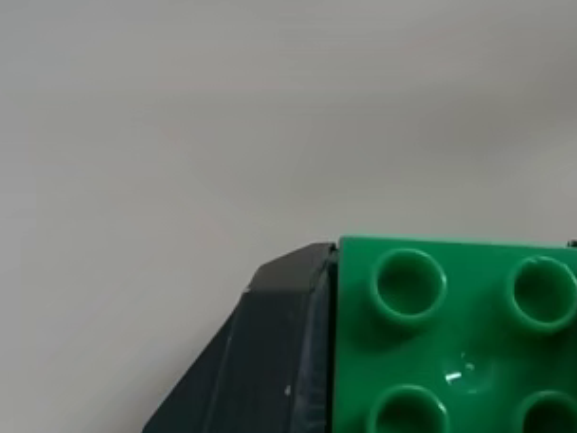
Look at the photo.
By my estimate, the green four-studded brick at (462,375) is 3.3 inches from the camera.
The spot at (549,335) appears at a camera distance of 3.3 inches.
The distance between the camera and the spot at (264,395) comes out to 2.7 inches.
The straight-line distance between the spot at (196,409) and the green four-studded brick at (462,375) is 1.3 inches.
